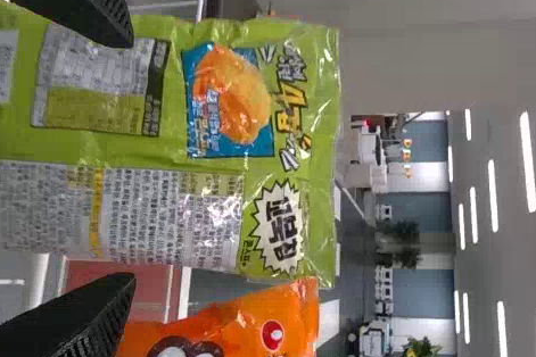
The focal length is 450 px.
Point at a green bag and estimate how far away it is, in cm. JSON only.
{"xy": [182, 148], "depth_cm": 23.8}
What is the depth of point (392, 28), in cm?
155.2
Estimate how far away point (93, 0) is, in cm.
13.2
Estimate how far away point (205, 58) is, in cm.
25.0
